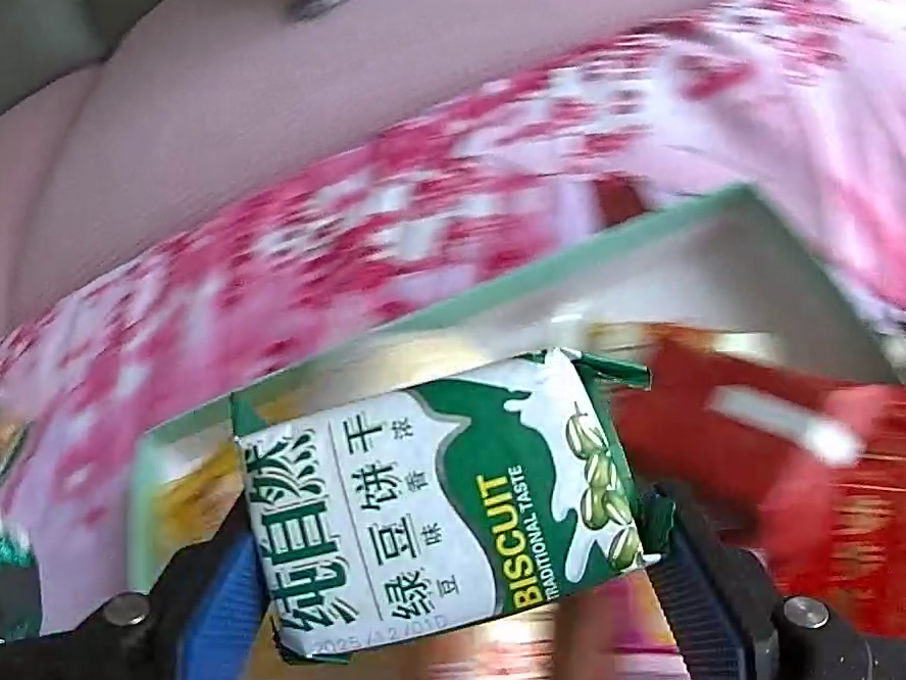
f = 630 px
I'm curious how wide the green biscuit packet at column 477, row 495 is.
[A] 3.1 in [B] 1.5 in
B
So how far away from us is the green biscuit packet at column 477, row 495 in this picture?
[A] 5.7 in [B] 3.7 in [C] 2.4 in [D] 8.7 in
B
